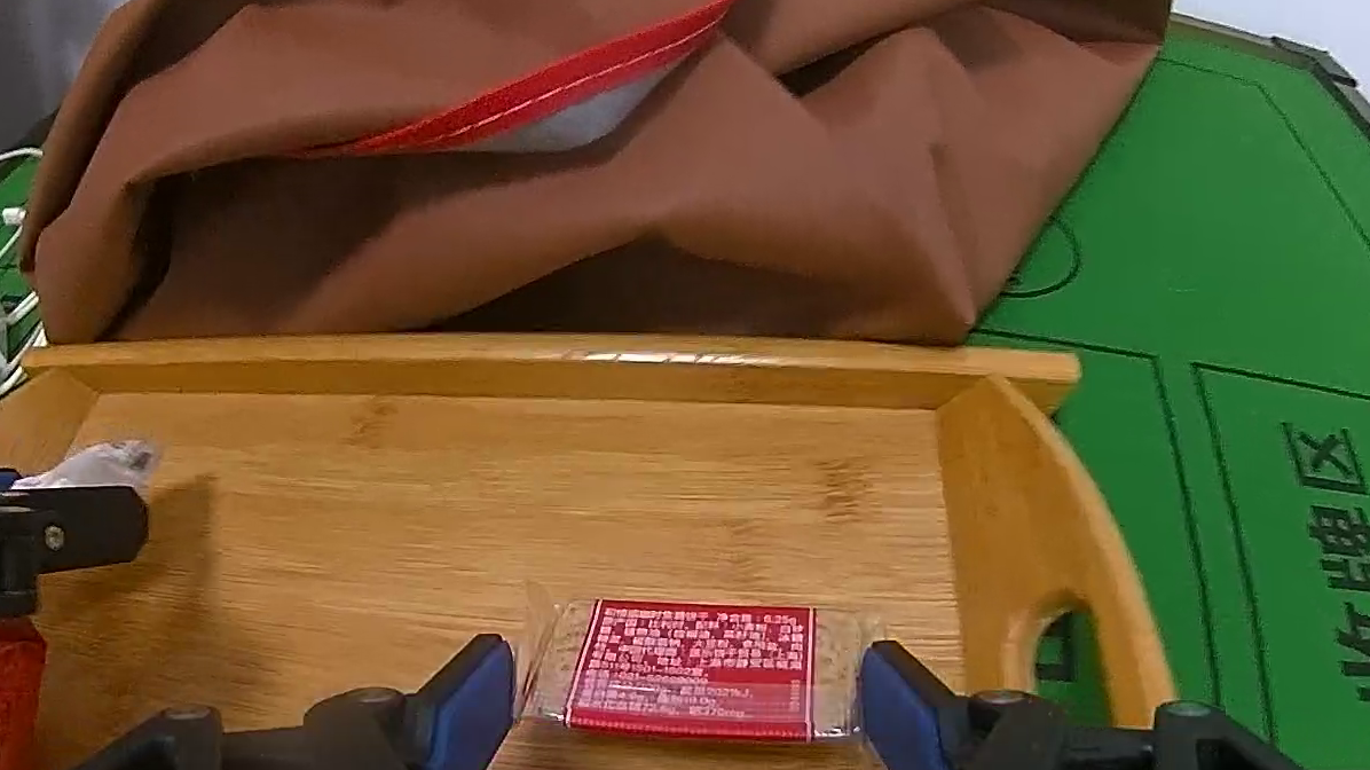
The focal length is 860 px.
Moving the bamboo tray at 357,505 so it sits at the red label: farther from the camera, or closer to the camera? Closer.
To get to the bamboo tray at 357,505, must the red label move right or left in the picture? Left.
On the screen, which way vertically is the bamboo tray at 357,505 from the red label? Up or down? Up.
